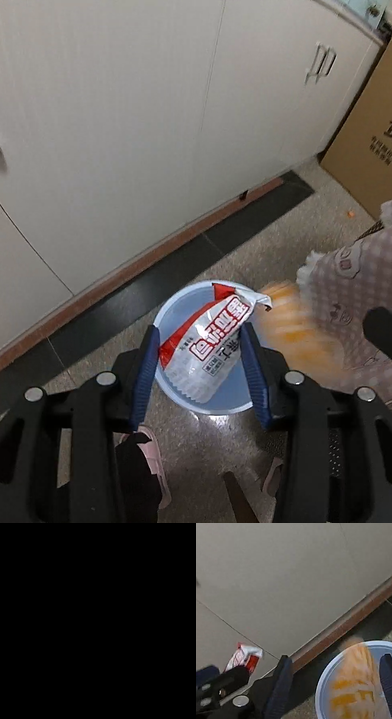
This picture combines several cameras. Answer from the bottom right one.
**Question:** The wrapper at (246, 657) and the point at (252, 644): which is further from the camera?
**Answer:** point at (252, 644)

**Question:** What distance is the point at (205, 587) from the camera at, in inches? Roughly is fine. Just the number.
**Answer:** 18

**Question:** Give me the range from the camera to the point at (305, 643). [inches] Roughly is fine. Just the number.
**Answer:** 29

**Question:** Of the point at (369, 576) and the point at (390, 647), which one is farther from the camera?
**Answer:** point at (369, 576)

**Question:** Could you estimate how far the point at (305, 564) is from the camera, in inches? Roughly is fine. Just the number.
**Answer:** 21

